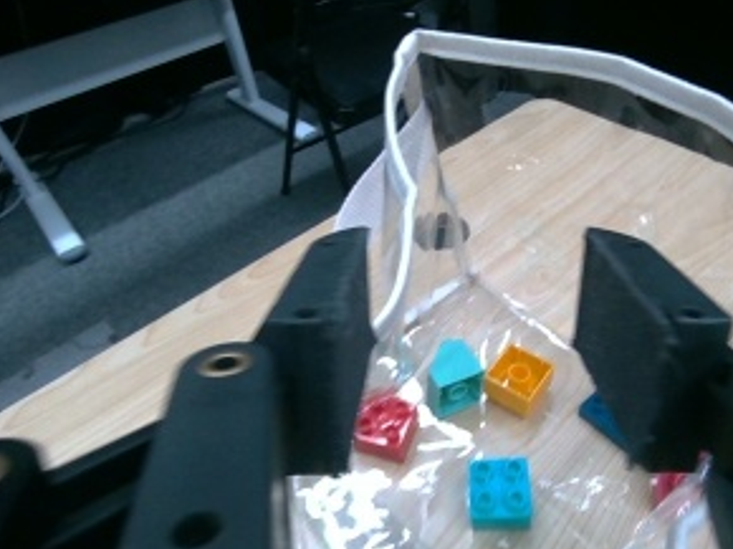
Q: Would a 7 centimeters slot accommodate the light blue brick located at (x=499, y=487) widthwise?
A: Yes.
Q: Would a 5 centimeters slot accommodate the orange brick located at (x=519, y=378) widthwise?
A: Yes.
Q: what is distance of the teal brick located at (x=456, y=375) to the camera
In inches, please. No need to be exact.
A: 13 inches.
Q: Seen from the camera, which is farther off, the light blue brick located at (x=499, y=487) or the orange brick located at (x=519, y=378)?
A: The orange brick.
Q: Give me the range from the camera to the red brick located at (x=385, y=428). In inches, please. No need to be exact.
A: 12 inches.
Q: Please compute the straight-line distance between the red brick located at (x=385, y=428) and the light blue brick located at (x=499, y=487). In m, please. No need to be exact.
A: 0.07 meters.
